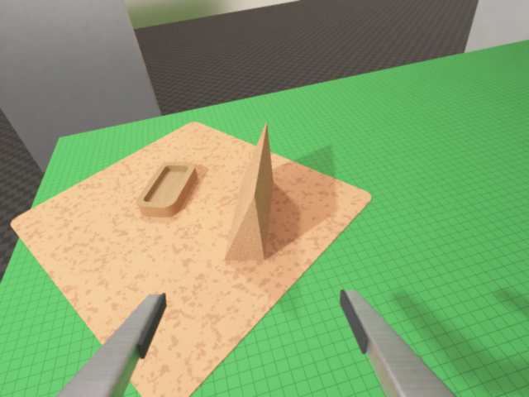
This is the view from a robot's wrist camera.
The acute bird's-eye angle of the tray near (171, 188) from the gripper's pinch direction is 77°.
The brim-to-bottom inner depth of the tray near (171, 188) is 0.8 cm.
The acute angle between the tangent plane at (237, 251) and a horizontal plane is 90°.
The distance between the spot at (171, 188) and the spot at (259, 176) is 16.4 cm.
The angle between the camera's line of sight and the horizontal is 41°.
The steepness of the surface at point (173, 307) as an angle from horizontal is 0°.
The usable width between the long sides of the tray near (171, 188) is 3.4 cm.
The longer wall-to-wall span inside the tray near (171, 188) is 7.3 cm.
